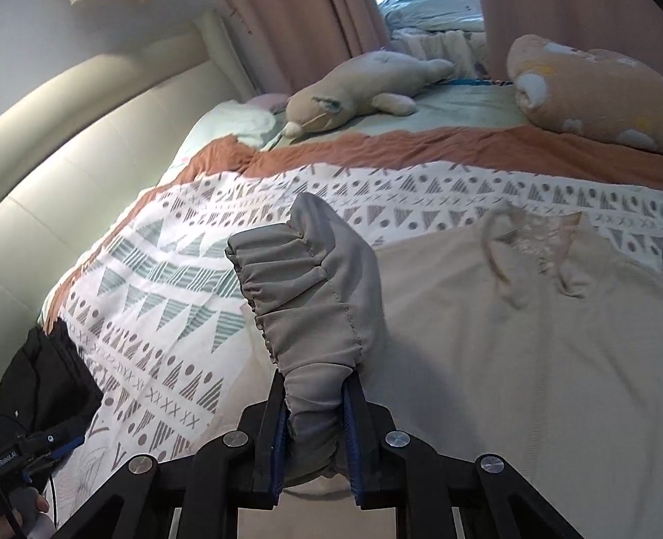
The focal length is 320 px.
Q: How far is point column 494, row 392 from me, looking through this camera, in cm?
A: It's 24.9cm away.
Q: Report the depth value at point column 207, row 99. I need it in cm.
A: Its depth is about 120.7cm.
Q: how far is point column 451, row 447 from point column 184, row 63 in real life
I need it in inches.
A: Straight line: 61.5in.
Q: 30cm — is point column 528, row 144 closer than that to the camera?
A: no
